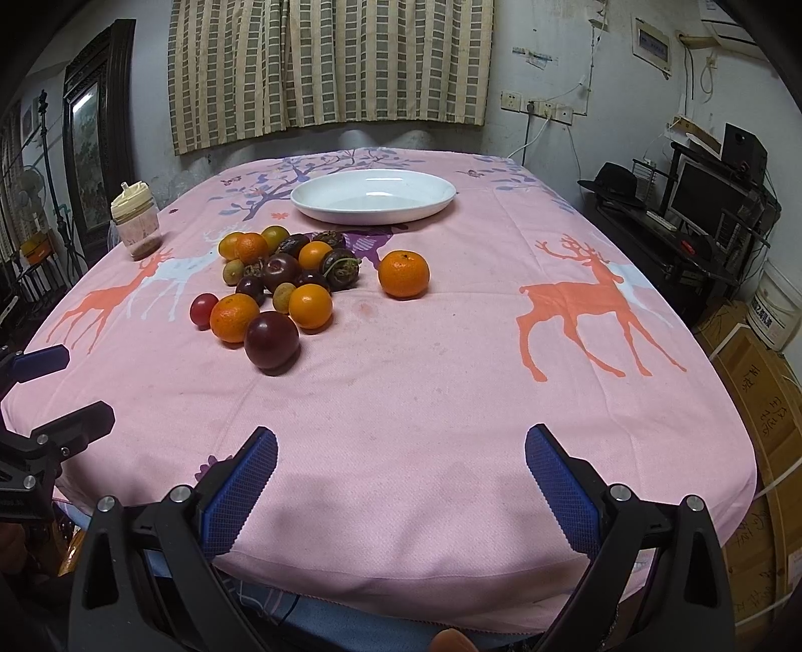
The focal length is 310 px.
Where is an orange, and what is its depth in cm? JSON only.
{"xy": [402, 270], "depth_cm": 25.6}
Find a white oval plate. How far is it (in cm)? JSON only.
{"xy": [352, 197], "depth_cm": 47.6}
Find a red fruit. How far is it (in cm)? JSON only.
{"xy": [201, 306], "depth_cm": 23.2}
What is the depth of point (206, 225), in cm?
43.0
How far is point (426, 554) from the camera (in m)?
0.116
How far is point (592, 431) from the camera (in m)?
0.166
